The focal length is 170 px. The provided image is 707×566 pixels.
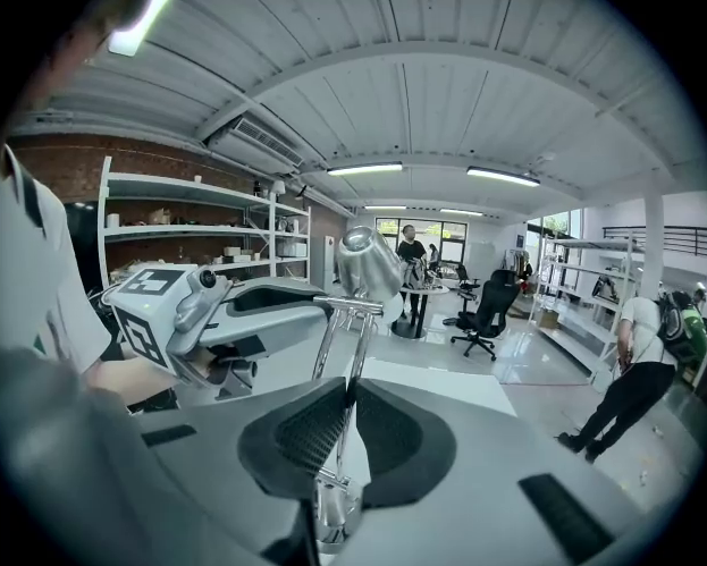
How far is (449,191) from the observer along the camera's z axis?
3.58 meters

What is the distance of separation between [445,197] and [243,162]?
4405mm

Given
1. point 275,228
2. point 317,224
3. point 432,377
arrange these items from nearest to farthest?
point 432,377
point 275,228
point 317,224

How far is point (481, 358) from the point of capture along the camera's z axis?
182.6cm

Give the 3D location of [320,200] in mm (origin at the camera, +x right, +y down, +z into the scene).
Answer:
(-838, -2141, 4179)

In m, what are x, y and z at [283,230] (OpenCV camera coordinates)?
(-1.116, -0.843, 2.584)

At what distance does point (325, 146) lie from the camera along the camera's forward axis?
2399 mm

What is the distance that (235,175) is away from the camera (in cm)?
216.2

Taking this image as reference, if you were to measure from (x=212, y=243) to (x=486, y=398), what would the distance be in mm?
3059

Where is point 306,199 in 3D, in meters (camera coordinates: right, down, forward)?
(-1.139, -2.090, 3.974)

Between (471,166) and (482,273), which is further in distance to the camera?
(482,273)

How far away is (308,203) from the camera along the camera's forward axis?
4.02 metres

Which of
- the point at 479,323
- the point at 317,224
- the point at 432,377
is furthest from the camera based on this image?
the point at 317,224

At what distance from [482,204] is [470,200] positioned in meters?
0.34

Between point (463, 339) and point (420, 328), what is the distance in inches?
25.49

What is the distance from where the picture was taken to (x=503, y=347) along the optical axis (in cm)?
203.2

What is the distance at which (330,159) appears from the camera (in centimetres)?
282.1

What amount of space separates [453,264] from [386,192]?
3.12m

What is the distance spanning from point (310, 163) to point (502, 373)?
445.5 centimetres

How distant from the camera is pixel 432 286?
7.260ft

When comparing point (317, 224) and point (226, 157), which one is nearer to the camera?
point (226, 157)

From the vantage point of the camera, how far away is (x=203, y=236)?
185.4cm

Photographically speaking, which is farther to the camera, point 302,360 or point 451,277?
point 451,277
